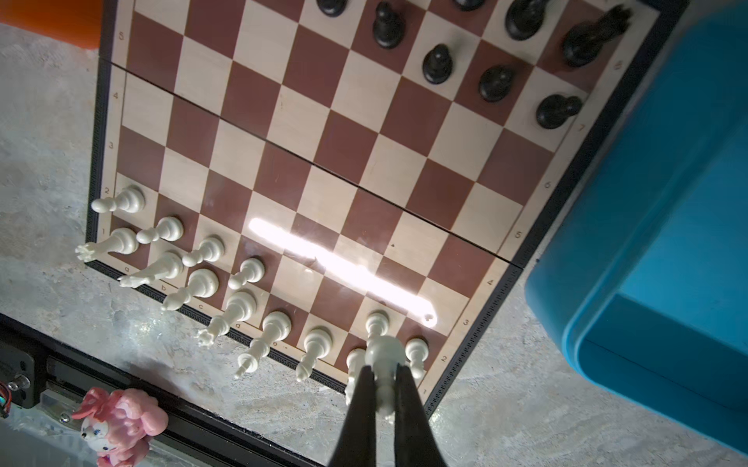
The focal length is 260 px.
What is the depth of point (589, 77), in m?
0.134
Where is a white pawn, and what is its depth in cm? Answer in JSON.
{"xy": [128, 201], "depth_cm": 17.4}
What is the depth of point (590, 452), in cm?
21.1
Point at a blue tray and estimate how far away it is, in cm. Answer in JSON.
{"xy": [637, 287], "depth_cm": 17.1}
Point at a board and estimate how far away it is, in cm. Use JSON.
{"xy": [263, 117], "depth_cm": 15.8}
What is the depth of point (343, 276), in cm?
17.8
